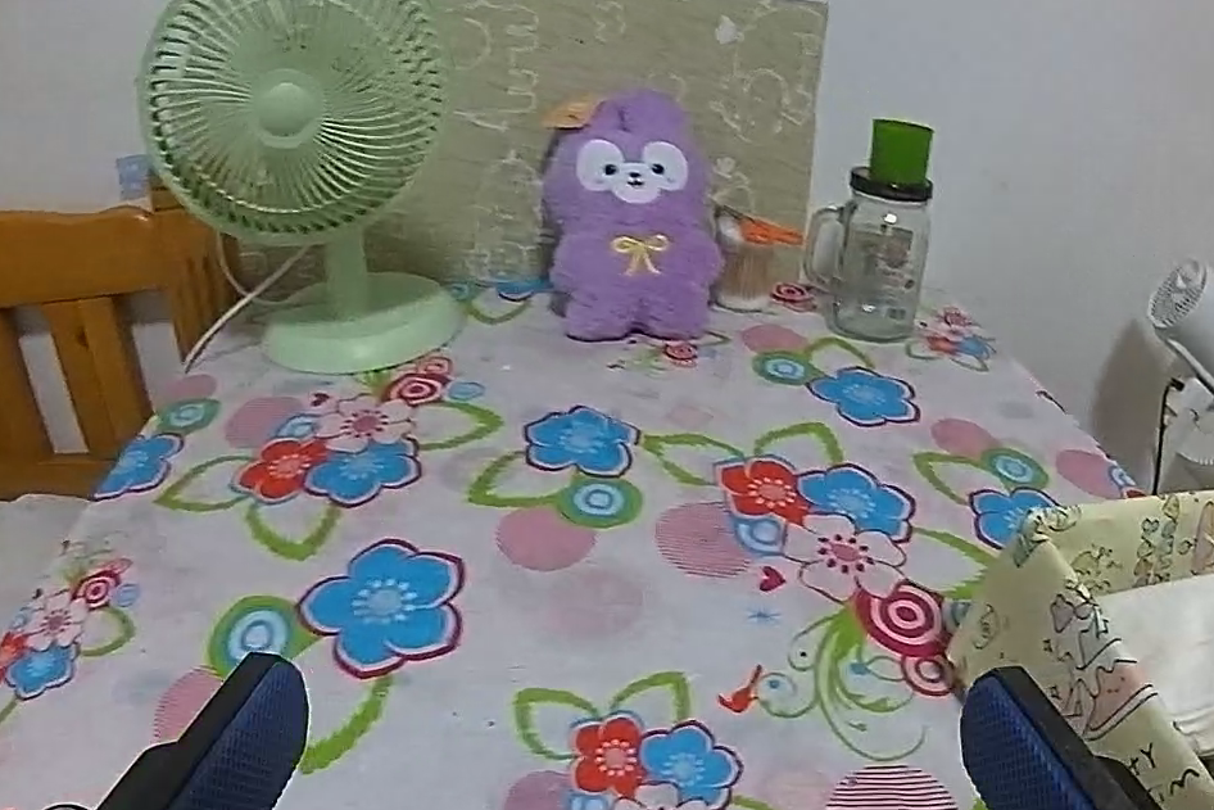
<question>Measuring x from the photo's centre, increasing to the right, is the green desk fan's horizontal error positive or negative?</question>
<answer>negative</answer>
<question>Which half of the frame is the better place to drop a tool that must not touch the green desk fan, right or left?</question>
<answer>right</answer>
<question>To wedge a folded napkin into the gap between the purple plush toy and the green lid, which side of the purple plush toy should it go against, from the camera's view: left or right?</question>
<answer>right</answer>
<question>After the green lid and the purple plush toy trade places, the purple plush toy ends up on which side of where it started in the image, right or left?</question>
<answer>right</answer>
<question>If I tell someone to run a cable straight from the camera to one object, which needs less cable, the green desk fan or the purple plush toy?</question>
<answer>the green desk fan</answer>
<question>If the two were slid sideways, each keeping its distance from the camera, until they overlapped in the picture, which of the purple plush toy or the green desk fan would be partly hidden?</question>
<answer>the purple plush toy</answer>
